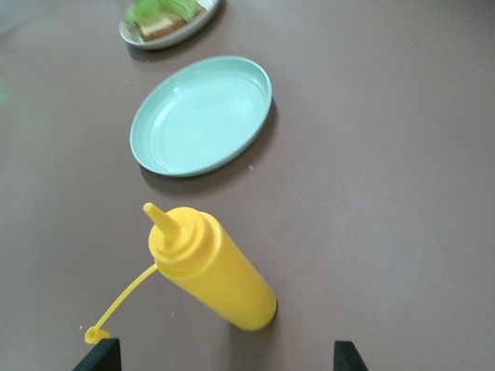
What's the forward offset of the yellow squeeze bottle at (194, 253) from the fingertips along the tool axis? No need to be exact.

5cm.

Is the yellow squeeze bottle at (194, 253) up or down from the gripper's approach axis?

Up.

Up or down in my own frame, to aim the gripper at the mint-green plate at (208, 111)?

Up.

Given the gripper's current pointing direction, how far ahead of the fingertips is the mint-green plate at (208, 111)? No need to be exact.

34cm.

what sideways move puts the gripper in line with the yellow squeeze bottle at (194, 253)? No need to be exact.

2cm to the left.

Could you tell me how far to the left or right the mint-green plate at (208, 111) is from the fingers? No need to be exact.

5cm to the left.

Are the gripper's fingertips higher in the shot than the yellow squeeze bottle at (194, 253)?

No.

